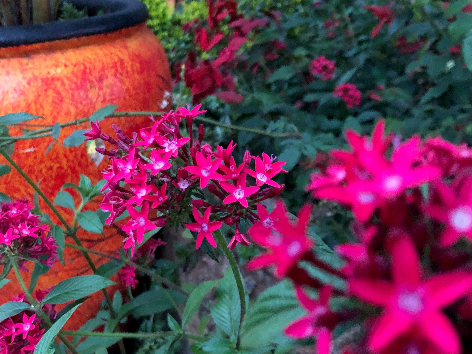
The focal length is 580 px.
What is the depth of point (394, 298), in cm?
14.1
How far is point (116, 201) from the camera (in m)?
0.26
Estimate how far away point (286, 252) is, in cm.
15.2
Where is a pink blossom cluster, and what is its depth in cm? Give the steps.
Pixel: (182, 179)
Endpoints: (106, 169), (278, 194)
Span in pixels = sqrt((278 - 106)**2 + (194 - 169)**2) = 174 px
Actual span ~ 7.5 cm
Depth = focal length * actual span / span in pixels = 580 * 7.5 / 174 = 25.0 cm
